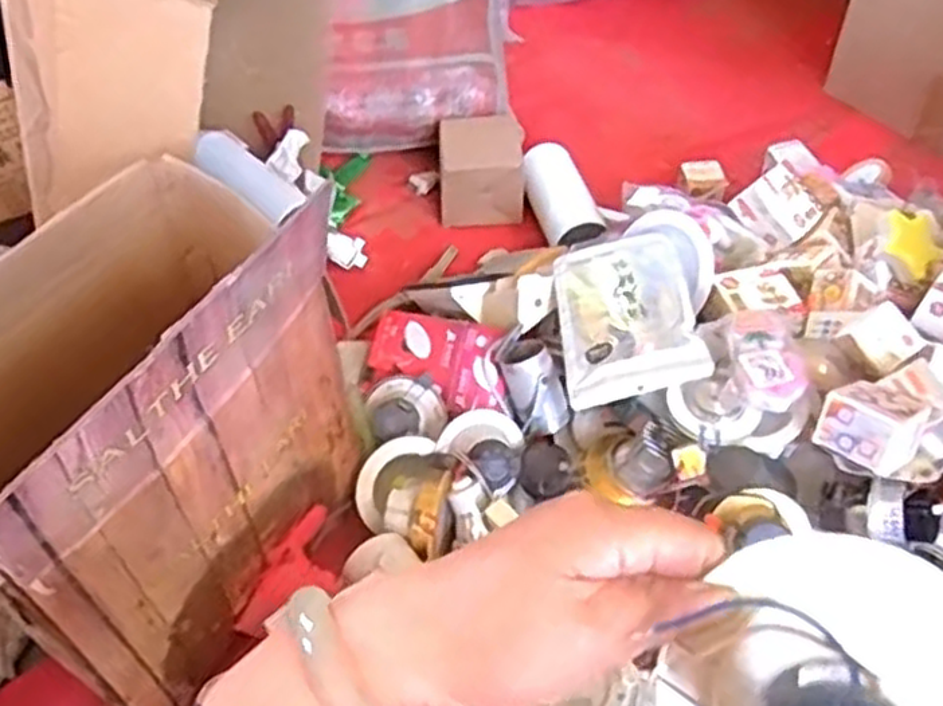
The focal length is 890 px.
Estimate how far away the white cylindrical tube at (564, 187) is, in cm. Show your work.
Opposite edges: (534, 145), (580, 242)
Physical size ≈ 14.3 cm
Size in the image = √((580 - 534)² + (242 - 145)²) = 107 px
Distance = focal length · physical size / size in the image = 890 · 14.3 / 107 = 118.9 cm
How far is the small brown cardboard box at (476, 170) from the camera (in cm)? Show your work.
Opposite edges: (481, 116), (481, 226)
Physical size ≈ 14.9 cm
Size in the image = 226 - 116 = 110 px
Distance = focal length · physical size / size in the image = 890 · 14.9 / 110 = 120.6 cm
